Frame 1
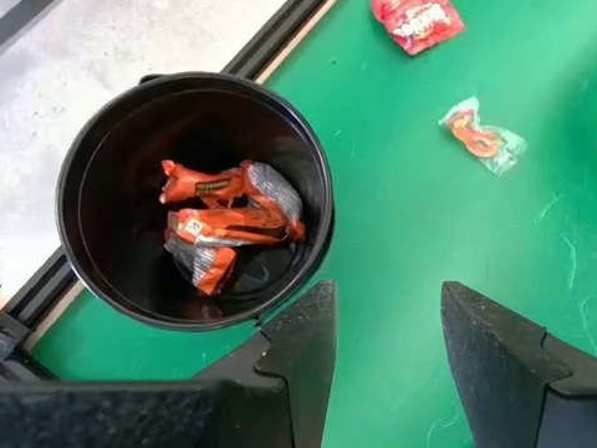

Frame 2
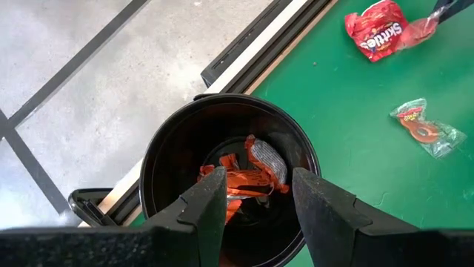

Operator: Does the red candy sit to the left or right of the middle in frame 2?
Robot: right
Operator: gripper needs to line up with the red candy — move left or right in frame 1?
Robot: right
